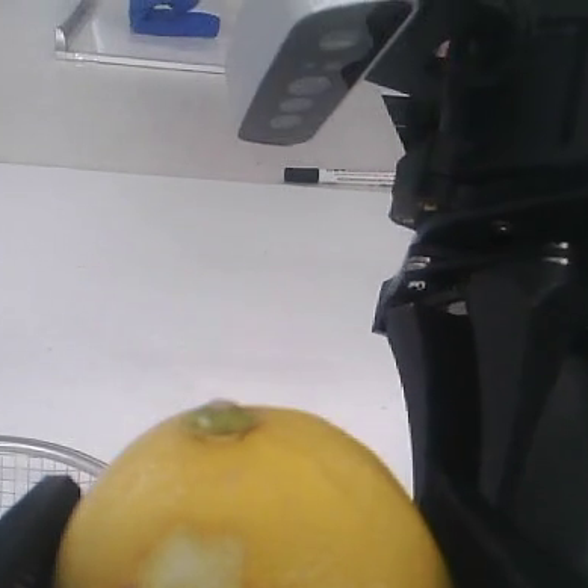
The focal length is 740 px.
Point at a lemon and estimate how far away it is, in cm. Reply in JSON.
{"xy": [254, 582], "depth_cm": 8.0}
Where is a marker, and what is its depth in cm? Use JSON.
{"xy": [337, 177], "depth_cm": 75.2}
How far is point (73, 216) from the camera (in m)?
0.66
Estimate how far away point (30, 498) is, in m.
0.10
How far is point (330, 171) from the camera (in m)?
0.76
